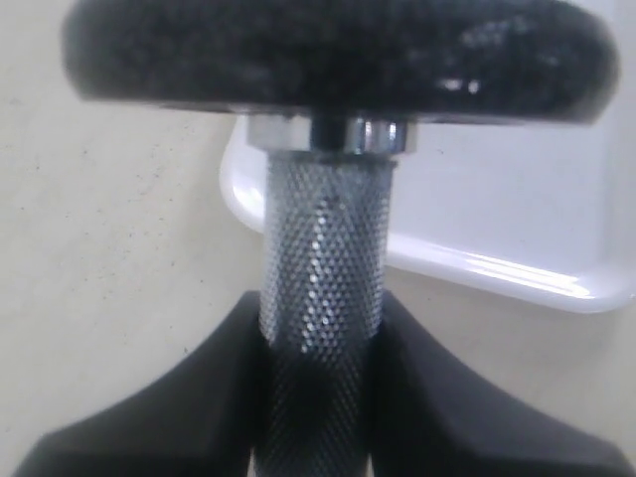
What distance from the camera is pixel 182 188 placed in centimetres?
24.5

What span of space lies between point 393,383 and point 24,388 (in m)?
0.188

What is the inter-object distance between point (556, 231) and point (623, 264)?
0.029 meters

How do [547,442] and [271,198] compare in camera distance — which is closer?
[547,442]

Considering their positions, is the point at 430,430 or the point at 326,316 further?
the point at 326,316

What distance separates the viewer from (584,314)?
0.201 meters

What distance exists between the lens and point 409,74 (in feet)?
0.198

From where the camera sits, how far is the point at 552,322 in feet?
0.660

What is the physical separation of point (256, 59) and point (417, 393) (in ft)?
0.179

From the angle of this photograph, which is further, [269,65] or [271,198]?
[271,198]

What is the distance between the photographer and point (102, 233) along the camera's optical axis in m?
0.239

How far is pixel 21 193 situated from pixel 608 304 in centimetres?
27.9

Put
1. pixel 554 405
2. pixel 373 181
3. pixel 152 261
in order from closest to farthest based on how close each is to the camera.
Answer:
pixel 373 181
pixel 554 405
pixel 152 261

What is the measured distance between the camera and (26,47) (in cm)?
29.8

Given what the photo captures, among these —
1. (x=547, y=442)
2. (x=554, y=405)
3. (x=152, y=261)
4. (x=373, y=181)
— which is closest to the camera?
(x=547, y=442)

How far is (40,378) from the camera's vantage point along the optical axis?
212 millimetres

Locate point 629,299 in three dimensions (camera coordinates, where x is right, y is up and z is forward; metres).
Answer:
(0.128, -0.034, 0.202)

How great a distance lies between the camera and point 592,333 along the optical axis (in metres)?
0.198

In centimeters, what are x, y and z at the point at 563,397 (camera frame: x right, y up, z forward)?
(9.5, -7.0, 18.9)

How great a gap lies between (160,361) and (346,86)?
0.596 ft

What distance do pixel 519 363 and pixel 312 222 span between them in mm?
147

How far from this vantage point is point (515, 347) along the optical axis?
19.8cm

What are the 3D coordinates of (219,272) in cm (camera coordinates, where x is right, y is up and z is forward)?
(-4.4, -2.6, 22.4)
